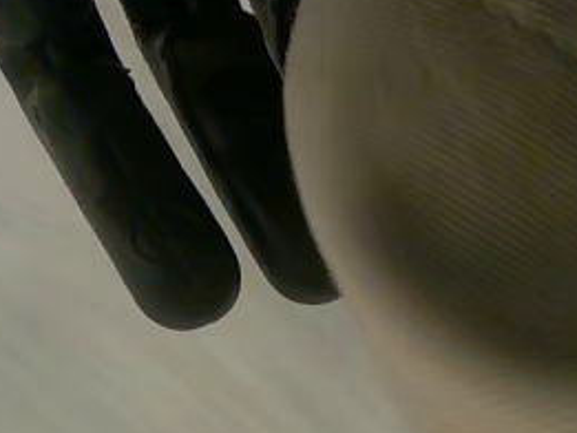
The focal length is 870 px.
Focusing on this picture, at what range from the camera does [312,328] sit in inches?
25.68

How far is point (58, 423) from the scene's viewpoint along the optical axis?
0.608 metres

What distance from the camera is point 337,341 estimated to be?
65.5 cm

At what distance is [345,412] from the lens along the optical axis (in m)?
0.648

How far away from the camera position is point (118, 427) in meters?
0.615

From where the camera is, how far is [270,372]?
0.642 meters

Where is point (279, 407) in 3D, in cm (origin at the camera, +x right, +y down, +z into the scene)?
(-0.6, 14.2, 63.9)

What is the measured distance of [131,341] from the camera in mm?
626

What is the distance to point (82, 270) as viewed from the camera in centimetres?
62.7

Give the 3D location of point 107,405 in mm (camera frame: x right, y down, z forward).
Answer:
(-125, 132, 616)

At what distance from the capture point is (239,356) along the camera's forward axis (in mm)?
639
